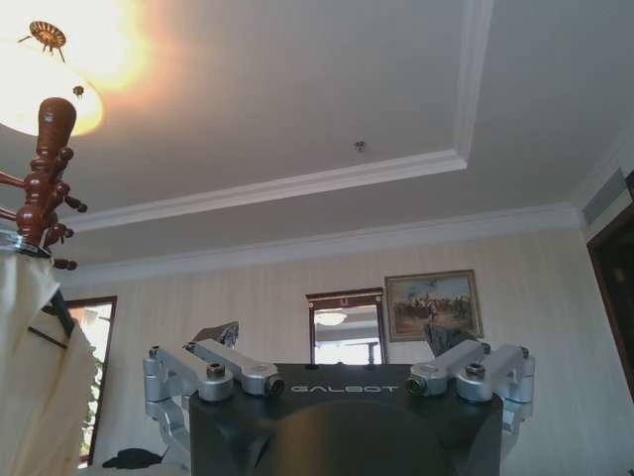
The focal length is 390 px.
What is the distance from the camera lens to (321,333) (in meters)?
3.71

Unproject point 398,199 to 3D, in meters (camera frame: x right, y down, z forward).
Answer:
(0.738, -0.350, 3.323)

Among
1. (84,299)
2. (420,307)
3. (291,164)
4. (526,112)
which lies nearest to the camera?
(526,112)

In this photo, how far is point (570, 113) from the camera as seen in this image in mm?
2325

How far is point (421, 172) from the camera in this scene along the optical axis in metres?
2.93

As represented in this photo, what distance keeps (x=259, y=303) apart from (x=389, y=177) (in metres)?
1.95

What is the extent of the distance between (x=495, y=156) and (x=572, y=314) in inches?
62.15

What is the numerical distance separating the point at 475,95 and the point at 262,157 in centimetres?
148.7

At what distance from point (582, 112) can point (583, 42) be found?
0.62 meters

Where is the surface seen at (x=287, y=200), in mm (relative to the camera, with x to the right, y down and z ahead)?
(-208, -334, 3264)

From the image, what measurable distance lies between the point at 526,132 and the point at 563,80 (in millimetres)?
450

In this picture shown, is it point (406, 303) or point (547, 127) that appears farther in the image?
point (406, 303)

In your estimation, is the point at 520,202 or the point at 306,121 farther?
the point at 520,202

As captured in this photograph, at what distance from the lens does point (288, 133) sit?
8.555ft

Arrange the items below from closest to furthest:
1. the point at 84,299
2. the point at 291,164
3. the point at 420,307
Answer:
the point at 291,164 < the point at 420,307 < the point at 84,299

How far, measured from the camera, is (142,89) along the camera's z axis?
2173 millimetres

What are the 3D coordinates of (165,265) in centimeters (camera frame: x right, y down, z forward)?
(-172.5, 29.0, 455.1)

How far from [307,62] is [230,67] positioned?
412 millimetres

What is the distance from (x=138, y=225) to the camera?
361.9 centimetres

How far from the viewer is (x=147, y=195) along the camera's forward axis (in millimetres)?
3369

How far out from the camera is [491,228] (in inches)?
143.32

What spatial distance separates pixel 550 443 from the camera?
2962 millimetres

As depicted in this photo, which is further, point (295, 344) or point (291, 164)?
point (295, 344)
